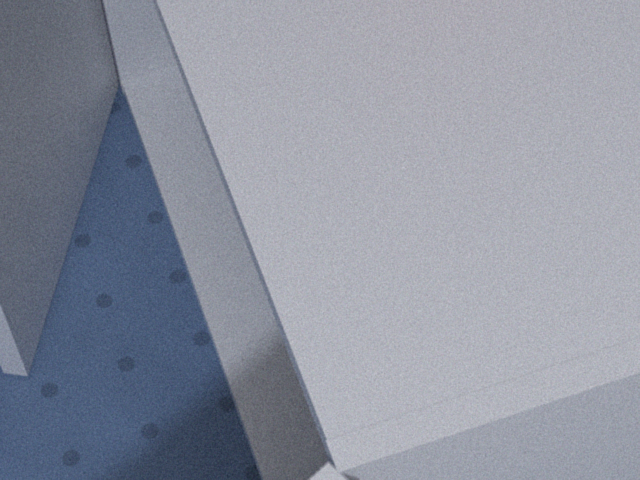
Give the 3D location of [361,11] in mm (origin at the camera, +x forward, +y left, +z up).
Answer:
(626, -16, 91)

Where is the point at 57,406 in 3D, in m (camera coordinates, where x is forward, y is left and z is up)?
(0.865, 0.144, -0.091)

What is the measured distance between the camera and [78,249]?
3.024 ft

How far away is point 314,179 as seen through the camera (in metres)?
0.582

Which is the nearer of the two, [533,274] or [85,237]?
[533,274]

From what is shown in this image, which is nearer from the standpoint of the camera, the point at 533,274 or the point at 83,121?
the point at 533,274

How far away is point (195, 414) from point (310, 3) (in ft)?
1.000

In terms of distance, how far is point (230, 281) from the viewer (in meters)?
0.892

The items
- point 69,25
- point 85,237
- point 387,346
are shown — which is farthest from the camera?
point 85,237

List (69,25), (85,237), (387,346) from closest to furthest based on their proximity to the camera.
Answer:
(387,346)
(69,25)
(85,237)

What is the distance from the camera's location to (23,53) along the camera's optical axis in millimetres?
795

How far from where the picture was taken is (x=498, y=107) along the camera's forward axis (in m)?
0.598

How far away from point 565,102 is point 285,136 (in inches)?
4.21

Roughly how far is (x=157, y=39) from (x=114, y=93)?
0.047 metres

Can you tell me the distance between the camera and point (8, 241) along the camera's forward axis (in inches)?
31.86

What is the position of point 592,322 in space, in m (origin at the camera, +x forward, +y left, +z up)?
(0.544, -0.094, -0.028)

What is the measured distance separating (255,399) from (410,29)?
0.293 metres

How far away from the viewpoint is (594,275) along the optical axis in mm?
555

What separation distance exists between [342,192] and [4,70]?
0.851 ft

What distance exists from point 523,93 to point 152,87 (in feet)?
1.359

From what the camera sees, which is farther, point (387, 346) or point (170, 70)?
point (170, 70)

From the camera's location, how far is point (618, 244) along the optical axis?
1.843 ft

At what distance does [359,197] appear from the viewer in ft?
1.892
